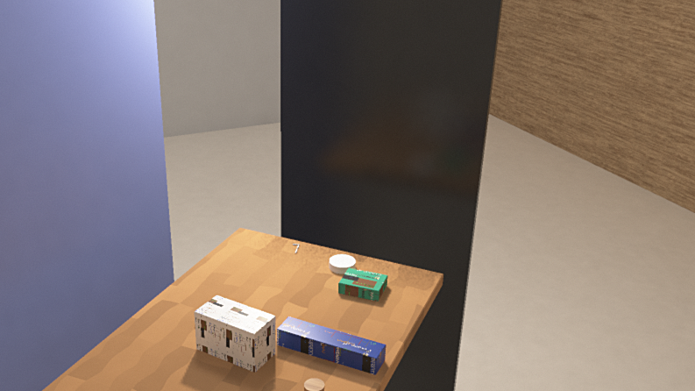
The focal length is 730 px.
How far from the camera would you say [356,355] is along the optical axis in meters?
1.260

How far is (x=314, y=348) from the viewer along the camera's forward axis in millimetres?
1293

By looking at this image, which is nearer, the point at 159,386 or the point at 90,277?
the point at 159,386

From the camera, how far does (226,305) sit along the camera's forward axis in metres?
1.295

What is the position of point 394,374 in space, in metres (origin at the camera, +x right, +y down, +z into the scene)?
(0.132, 0.499, 2.037)

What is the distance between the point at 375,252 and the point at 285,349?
2.077 feet

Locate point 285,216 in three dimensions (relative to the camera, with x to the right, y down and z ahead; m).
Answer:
(-0.167, 0.055, 1.974)

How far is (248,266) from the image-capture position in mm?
1577

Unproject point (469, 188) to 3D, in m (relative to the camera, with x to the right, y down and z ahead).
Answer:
(0.289, -0.018, 1.741)

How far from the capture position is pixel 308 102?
1818 millimetres

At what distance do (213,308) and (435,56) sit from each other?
76.2 cm

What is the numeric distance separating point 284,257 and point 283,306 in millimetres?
196

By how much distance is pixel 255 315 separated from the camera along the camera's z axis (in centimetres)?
127.1

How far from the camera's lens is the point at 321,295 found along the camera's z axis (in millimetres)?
1482

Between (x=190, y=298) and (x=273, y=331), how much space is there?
25.7 centimetres

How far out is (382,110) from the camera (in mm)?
1750

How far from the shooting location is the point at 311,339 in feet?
4.226

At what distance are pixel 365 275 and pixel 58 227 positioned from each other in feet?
2.042

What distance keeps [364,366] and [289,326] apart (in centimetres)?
15.7
